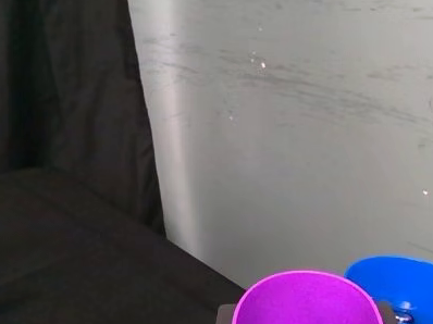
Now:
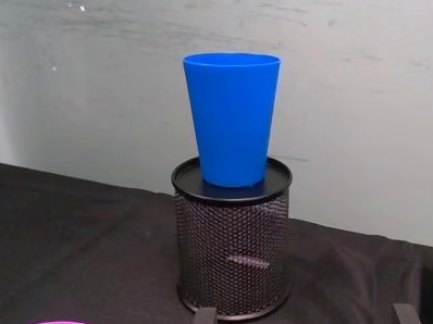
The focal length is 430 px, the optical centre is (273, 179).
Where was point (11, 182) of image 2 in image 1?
[161, 266]
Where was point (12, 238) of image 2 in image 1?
out of view
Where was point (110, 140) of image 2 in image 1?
[272, 195]
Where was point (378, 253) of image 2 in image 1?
out of view
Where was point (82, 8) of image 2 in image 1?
[263, 64]
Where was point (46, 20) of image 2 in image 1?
[230, 72]
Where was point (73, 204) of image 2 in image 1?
[207, 318]
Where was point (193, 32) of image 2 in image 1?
[372, 103]
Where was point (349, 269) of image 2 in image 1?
out of view
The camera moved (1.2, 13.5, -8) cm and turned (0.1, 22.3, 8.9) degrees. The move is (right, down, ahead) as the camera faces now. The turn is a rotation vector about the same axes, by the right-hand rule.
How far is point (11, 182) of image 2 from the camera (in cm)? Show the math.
Match in image 1: (161, 266)
Lens distortion: small
Corrected for the turn = (161, 266) rotated by (-0.1, -22.3, -8.9) degrees = (-29, 319)
Disparity in y = 319 - 182 = 137 px
Pixels from centre = 319 - 179 = 140 px
Depth = (focal length × move down - pixels from centre × move ahead) / disparity = (430 × 13.5 - 140 × (-8)) / 137 = (5805 - (-1120)) / 137 = 6925 / 137 = 50.5 cm
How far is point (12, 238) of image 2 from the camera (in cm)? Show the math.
Match in image 1: out of view, so can't triangulate
Depth by eye ≈ 39.0 cm
